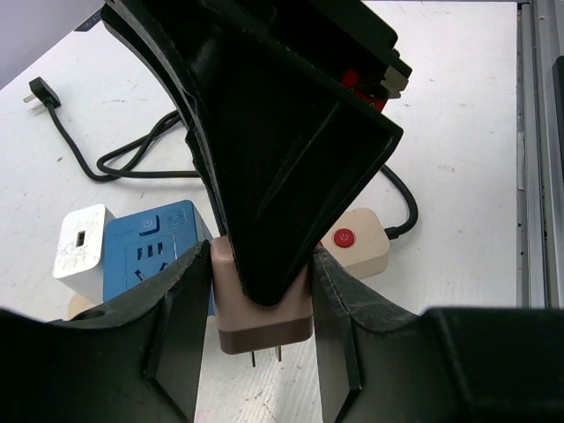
In mm, what are the coordinates of the white charger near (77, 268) in a camera-aligned frame (x forward, y left, z up) whose origin is the gripper's fingertip point? -> 61, 116, -16
Could you estimate how far the brown adapter is from the gripper's fingertips in each direction? Please give signed x, y, z in mm, where the axes are x forward, y left, z up. -> -10, 5, -28
